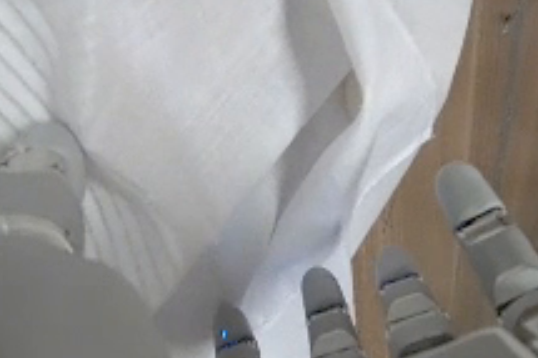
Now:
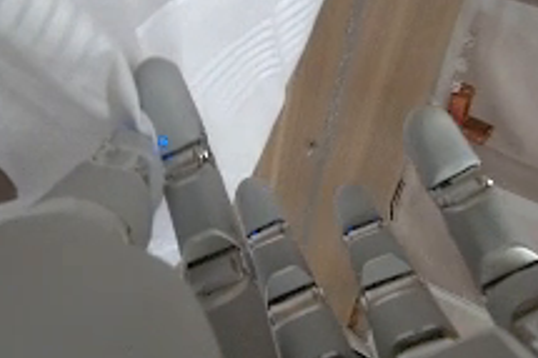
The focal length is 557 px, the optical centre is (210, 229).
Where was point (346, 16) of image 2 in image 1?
out of view
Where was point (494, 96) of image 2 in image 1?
out of view
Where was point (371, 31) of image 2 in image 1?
out of view
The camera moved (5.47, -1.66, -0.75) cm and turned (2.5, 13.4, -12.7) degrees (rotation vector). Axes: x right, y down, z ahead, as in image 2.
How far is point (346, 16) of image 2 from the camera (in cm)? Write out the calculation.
In image 1: out of view, so can't triangulate
Depth: about 39.8 cm
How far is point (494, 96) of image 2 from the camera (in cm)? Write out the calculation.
In image 1: out of view, so can't triangulate
Depth: about 62.9 cm
